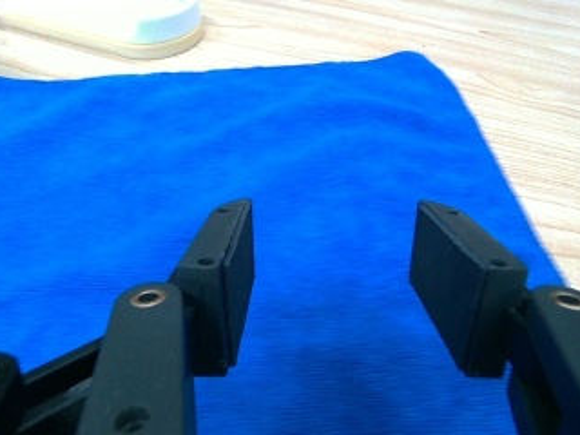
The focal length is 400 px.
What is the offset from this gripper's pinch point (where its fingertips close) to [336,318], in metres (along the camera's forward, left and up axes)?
(0.036, -0.005, -0.031)

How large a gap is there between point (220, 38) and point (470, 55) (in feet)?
0.57

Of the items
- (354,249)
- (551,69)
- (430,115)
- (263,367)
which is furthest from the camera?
(551,69)

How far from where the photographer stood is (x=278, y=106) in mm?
226

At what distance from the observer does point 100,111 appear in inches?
8.70

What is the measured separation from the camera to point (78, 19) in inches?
10.23

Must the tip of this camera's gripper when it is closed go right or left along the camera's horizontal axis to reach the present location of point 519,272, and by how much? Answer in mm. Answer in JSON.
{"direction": "right", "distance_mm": 26}

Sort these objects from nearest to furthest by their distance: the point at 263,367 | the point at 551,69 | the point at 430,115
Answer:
the point at 263,367
the point at 430,115
the point at 551,69

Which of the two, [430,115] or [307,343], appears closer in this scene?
[307,343]

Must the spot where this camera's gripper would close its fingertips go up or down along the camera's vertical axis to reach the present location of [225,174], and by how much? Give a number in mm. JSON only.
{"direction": "up", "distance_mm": 27}

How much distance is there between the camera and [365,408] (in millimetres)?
129

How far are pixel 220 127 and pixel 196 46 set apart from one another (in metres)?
0.10

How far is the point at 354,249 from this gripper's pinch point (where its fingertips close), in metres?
0.06

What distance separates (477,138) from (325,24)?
149mm

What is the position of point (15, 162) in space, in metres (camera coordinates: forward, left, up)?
(0.198, 0.136, 0.027)

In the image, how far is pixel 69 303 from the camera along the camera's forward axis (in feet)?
0.51

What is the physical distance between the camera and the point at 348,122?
21.7 cm

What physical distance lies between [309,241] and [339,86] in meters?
0.12

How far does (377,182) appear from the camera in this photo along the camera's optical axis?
0.19 meters

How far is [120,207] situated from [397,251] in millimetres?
124

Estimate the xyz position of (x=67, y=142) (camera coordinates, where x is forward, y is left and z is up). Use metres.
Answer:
(0.206, 0.115, 0.039)

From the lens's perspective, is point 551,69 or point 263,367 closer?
point 263,367

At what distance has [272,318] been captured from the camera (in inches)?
5.80

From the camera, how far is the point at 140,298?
62mm

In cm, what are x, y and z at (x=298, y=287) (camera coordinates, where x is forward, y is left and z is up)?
(15.6, -0.3, -2.7)

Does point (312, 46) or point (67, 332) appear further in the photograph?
point (312, 46)

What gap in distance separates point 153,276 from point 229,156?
7.2 centimetres
